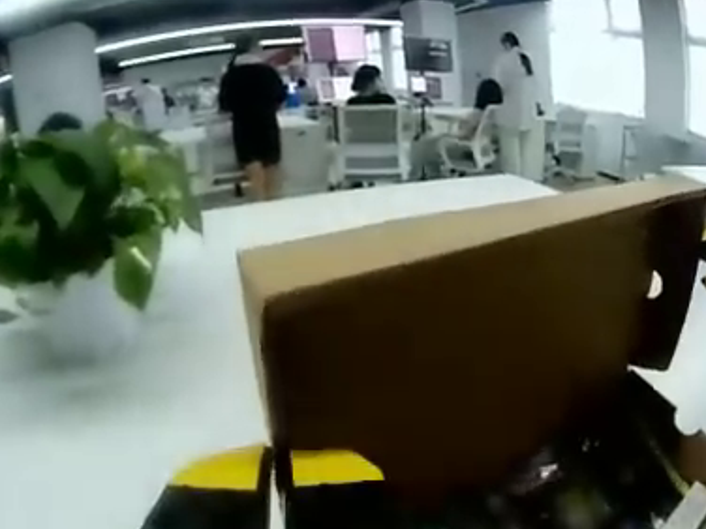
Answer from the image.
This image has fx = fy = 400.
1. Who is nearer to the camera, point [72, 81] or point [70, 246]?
point [70, 246]
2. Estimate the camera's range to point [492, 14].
527cm
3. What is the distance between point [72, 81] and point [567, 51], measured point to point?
674cm
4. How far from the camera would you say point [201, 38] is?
494cm
